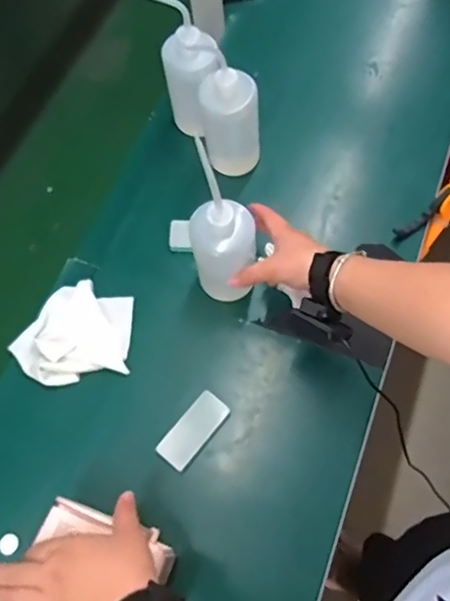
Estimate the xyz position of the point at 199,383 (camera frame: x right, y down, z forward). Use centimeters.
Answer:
(-3.1, 10.2, 70.4)

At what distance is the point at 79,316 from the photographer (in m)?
0.729

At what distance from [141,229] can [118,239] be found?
3.4 centimetres

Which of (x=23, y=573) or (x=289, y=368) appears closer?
(x=23, y=573)

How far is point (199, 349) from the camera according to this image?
719mm

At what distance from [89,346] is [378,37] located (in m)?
0.673

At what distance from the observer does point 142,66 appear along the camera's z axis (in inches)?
37.56

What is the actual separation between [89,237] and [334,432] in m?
0.413

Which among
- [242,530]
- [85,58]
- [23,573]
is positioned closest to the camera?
[23,573]

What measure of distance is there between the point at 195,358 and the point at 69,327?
0.164m

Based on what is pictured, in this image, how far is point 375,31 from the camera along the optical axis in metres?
0.903

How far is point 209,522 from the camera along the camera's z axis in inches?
26.04

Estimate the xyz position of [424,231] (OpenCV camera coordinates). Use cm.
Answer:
(27.5, -9.6, 75.9)

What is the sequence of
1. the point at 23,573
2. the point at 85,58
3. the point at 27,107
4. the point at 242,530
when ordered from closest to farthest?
the point at 23,573 → the point at 242,530 → the point at 85,58 → the point at 27,107

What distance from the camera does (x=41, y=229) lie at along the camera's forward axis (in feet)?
2.621

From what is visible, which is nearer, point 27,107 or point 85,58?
point 85,58

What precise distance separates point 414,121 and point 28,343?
2.195ft

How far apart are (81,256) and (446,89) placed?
63.9 cm

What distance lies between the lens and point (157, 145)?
830 millimetres

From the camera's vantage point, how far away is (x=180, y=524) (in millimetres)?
657

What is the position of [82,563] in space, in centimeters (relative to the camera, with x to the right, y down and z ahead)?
(-12.2, 22.4, 50.2)

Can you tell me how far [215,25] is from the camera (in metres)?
0.844
